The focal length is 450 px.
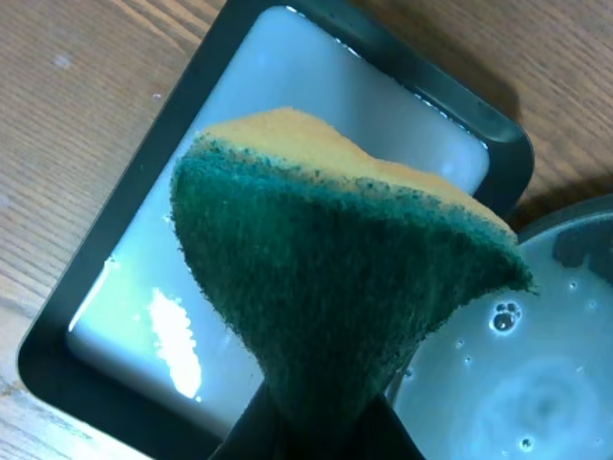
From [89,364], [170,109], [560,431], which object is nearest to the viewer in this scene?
[170,109]

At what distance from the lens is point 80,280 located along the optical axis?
0.262 m

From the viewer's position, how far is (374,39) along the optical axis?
252mm

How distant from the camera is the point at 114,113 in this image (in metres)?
0.271

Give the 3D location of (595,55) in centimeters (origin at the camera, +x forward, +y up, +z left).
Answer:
(27.7, 11.0, -18.2)

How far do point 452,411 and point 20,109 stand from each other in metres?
0.334

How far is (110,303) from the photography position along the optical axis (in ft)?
0.936

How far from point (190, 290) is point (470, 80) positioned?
21.9cm

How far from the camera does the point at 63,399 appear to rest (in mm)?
260

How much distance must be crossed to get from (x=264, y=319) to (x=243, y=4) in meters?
0.222

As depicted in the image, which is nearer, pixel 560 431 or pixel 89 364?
pixel 89 364

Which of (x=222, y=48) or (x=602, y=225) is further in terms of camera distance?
(x=602, y=225)

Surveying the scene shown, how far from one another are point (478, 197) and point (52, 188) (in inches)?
10.30

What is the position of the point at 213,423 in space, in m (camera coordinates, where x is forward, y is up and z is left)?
(0.302, -0.128, 0.061)

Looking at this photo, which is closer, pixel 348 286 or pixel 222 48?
pixel 348 286

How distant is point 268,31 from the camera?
26.4 centimetres

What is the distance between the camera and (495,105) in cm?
27.9

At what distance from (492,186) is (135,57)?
227mm

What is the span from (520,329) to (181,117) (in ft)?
0.831

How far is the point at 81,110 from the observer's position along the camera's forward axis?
270mm

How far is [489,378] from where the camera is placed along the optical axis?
30.4 cm

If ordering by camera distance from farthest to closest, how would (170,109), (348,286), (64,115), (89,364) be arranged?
(89,364)
(64,115)
(170,109)
(348,286)

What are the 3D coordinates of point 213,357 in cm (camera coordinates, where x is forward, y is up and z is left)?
(29.5, -8.3, 6.0)
